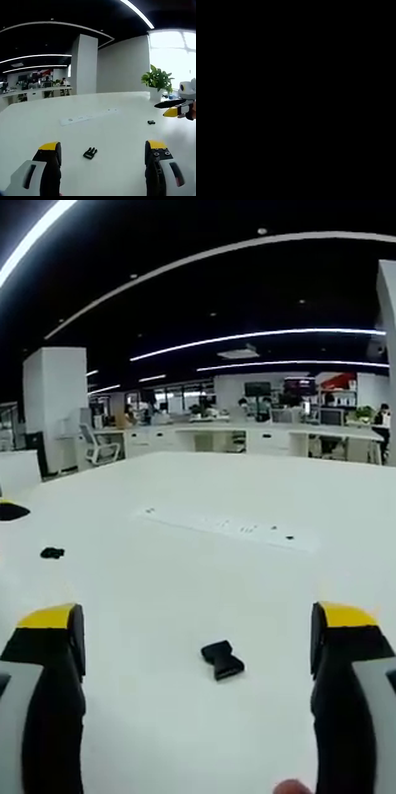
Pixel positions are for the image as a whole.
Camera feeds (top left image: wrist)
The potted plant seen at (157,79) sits 63.6 centimetres from the camera.
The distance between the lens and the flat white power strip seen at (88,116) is 32.0 centimetres.
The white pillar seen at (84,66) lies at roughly 230.0 centimetres from the camera.
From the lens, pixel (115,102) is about 55.2 centimetres away.
